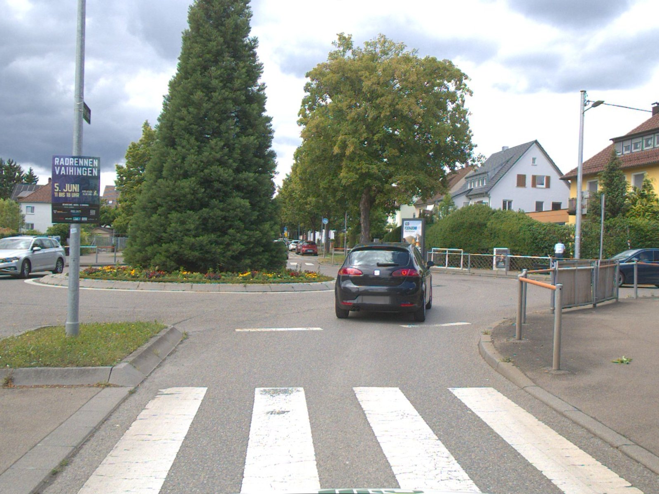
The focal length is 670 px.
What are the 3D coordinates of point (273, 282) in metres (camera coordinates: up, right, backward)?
(-1.03, -1.72, -20.48)

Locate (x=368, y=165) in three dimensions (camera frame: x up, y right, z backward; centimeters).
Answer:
(489, 245, -4183)

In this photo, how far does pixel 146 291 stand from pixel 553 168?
62129 millimetres

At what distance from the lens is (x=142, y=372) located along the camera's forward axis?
7.40 m

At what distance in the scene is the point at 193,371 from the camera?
7778 mm

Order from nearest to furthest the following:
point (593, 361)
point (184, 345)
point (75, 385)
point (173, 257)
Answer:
point (75, 385) < point (593, 361) < point (184, 345) < point (173, 257)

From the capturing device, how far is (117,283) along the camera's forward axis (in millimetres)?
19196

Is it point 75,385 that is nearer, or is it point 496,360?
point 75,385

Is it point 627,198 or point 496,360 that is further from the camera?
point 627,198

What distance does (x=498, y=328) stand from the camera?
430 inches

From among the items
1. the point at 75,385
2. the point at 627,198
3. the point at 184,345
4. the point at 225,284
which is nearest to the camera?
the point at 75,385

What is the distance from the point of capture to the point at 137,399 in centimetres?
652

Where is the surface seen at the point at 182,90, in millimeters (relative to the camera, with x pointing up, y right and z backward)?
(5139, -5075, -22948)

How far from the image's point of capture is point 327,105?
48885 millimetres

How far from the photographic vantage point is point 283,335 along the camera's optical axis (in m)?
10.5

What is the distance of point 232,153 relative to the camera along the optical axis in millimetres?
23005

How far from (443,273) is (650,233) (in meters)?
9.87

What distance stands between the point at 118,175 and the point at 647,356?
46.0m

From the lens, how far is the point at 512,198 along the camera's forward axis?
235 feet

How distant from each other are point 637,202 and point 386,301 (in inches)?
1153

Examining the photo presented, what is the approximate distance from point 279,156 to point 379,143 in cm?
1859

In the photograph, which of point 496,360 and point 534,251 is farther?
point 534,251

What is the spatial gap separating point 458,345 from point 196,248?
13.4 metres
